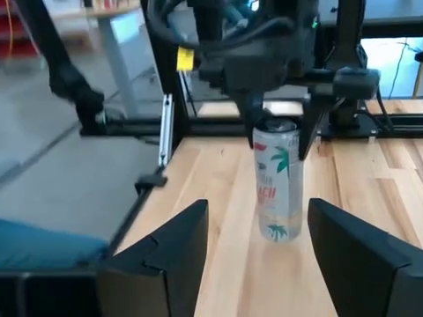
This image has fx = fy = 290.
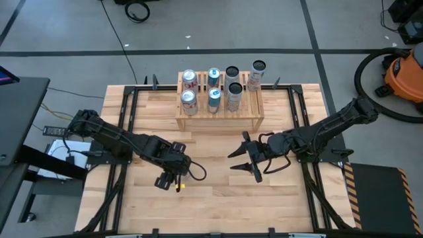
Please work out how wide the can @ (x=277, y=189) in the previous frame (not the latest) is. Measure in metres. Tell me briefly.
Close to 0.053 m.
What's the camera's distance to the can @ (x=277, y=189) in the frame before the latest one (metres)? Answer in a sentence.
That's 0.329 m.
